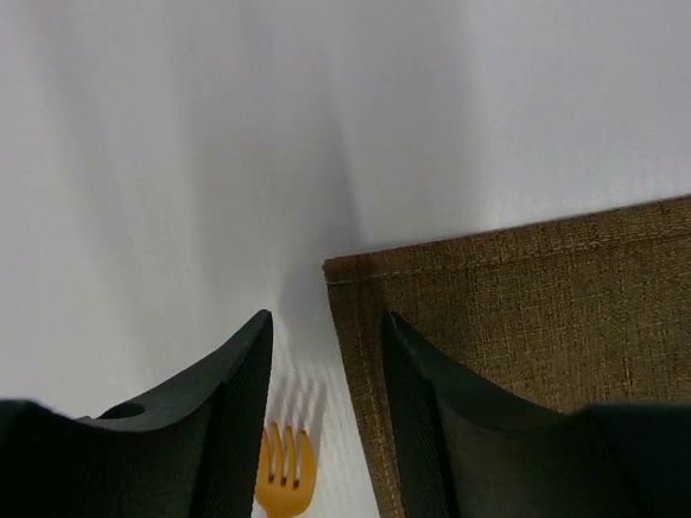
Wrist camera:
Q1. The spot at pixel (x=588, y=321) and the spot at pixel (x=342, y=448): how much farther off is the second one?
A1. 2.3 cm

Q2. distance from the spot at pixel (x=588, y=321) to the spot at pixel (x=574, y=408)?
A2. 3.0 cm

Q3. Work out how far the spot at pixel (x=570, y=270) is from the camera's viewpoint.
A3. 14.1 cm

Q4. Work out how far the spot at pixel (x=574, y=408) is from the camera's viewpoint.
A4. 15.0 cm

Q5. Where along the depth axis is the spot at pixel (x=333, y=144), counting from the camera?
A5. 14.5 cm

